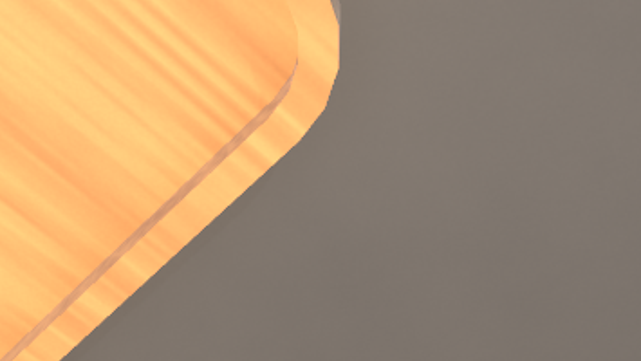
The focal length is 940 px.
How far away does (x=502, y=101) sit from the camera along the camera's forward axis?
0.178 m

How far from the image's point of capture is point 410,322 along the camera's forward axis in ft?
0.666

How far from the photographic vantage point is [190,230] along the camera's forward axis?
0.180 m

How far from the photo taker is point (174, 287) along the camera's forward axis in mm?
201

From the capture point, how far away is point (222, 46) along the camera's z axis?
0.562 ft

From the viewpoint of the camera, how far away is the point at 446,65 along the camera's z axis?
17.5 centimetres

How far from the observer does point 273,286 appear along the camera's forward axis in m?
0.200
